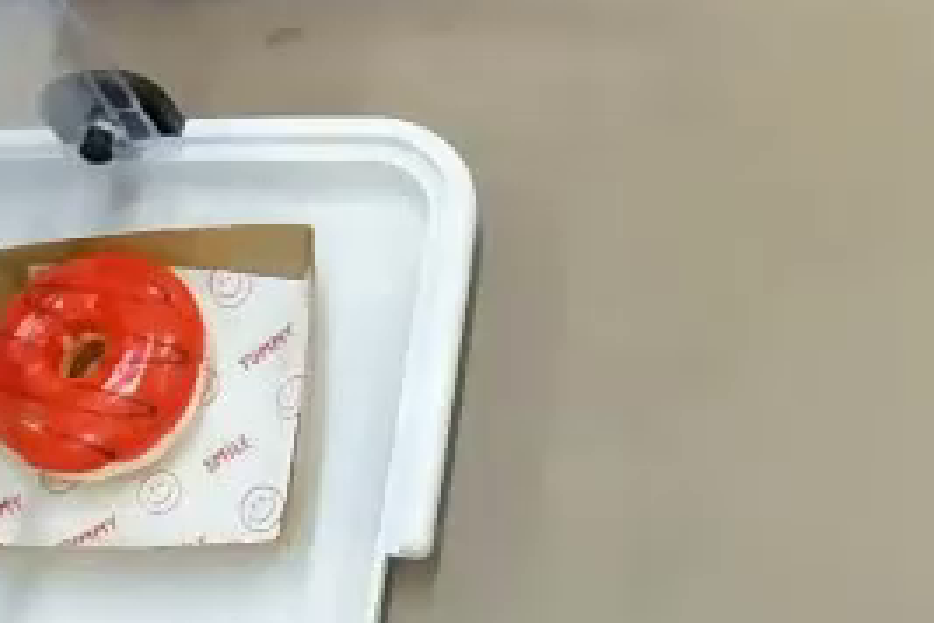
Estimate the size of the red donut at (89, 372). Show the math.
True size ≈ 9.0 cm
Opposite edges: (21, 453), (174, 275)
Size in the image = √((174 - 21)² + (453 - 275)²) = 235 px
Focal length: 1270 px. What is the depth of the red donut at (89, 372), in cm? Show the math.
Depth = focal length · true size / size in the image = 1270 · 9.0 / 235 = 48.6 cm
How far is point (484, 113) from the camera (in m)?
0.519
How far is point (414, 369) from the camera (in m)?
0.457
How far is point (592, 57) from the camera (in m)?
0.516
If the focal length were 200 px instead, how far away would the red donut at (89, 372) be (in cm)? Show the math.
Depth = focal length · true size / size in the image = 200 · 9.0 / 235 = 7.7 cm
